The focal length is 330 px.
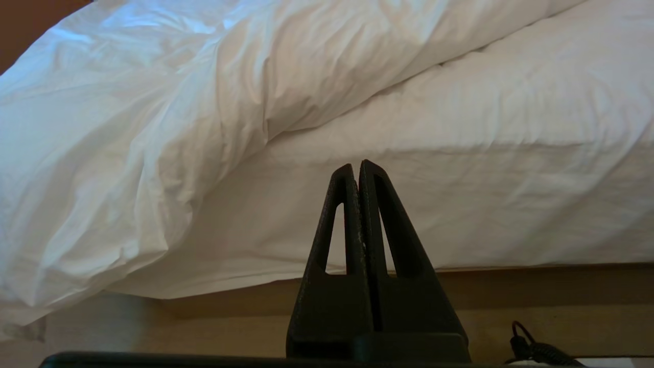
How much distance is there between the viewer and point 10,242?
1.266 feet

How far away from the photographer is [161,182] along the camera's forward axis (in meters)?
0.320

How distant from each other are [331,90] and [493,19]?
0.297 meters

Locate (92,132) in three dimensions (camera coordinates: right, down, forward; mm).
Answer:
(-280, -66, 389)

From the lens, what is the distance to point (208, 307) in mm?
823

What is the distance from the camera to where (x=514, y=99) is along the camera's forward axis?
0.420m

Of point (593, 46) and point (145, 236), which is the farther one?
point (593, 46)

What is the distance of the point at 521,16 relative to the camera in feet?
1.729

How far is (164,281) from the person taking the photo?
1.697ft

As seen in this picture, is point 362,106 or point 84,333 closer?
point 362,106

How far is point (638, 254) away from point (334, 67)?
1.688ft

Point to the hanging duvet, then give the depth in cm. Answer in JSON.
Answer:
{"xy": [153, 128], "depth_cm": 33.6}

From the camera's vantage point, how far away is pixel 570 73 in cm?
44.8

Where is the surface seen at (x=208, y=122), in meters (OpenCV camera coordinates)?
(-0.118, -0.065, 0.327)

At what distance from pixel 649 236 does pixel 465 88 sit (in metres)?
0.337

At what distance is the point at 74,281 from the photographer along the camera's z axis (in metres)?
0.356

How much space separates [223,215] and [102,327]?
641mm

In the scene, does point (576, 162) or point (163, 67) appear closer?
point (576, 162)
